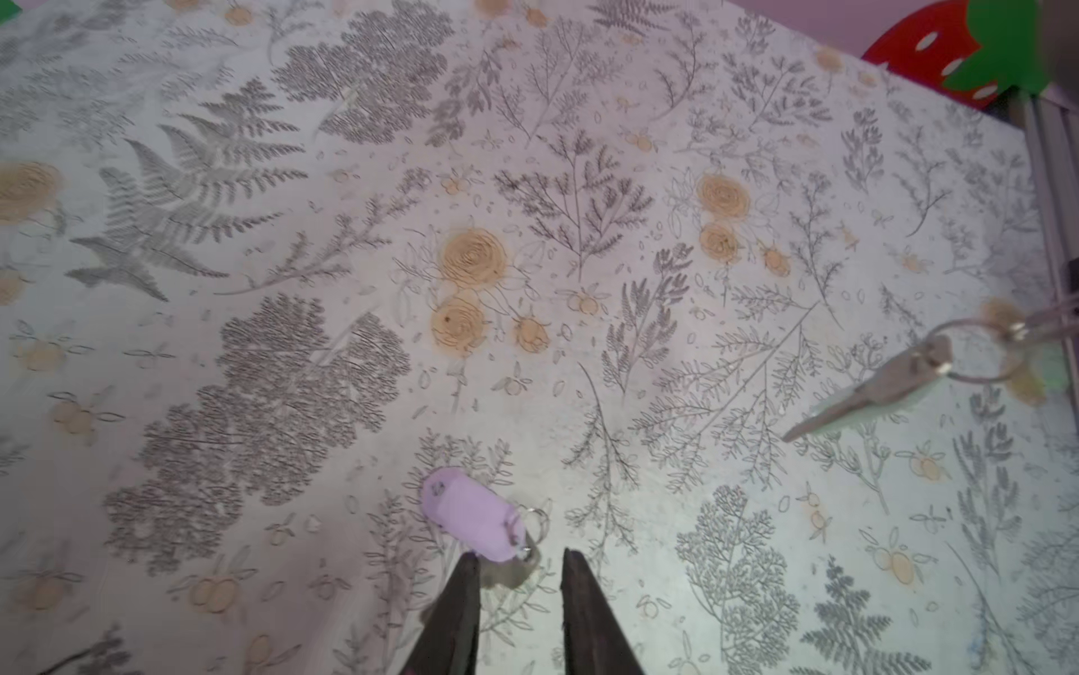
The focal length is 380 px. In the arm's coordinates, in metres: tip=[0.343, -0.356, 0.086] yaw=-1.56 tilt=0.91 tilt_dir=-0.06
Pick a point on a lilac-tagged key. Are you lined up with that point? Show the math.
Lilac-tagged key: pixel (467, 514)
Where the gripper would land if lowered straight down: (505, 563)
Error right in the picture ≈ -0.017 m
Error up in the picture ≈ 0.017 m
Picture right, in the arm's axes = (cos(yaw), sin(yaw)) = (cos(-1.56), sin(-1.56)) = (0.011, -1.000)
Picture up, in the arm's axes = (-sin(yaw), cos(yaw)) = (1.000, 0.011)
Move = error right × picture right + error up × picture up = -0.017 × (0.011, -1.000) + 0.017 × (1.000, 0.011) = (0.017, 0.017) m
Goal = tip + move = (0.343, -0.356) + (0.017, 0.017) = (0.360, -0.339) m
Distance to move = √(0.017² + 0.017²) = 0.024 m
Lined up (within 0.02 m)? 0.024 ≥ 0.02, so no
